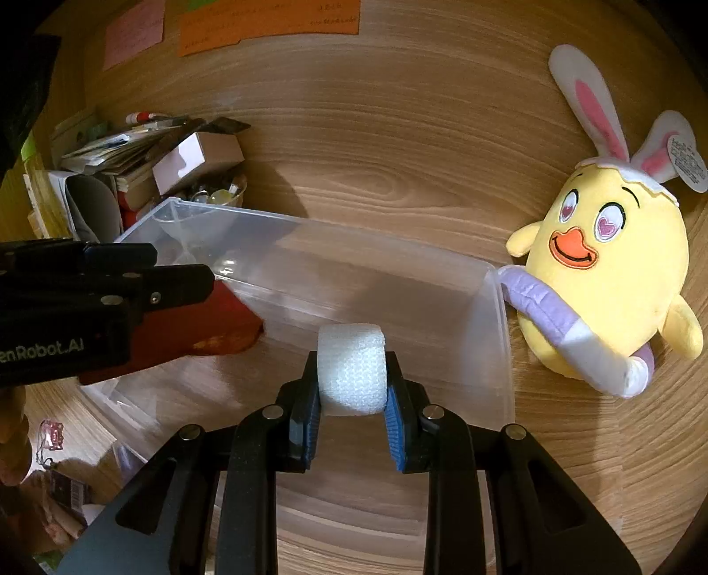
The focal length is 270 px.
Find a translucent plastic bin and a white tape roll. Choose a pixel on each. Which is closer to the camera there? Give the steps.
Translucent plastic bin: pixel (303, 274), depth ≈ 20.1 cm
White tape roll: pixel (350, 350), depth ≈ 10.1 cm
Compare the depths: 10.1 < 20.1
Answer: white tape roll
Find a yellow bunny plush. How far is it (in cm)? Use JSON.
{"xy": [574, 320], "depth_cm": 11.9}
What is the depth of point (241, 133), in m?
0.243
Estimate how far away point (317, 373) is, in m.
0.100
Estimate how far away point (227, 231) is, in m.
0.192
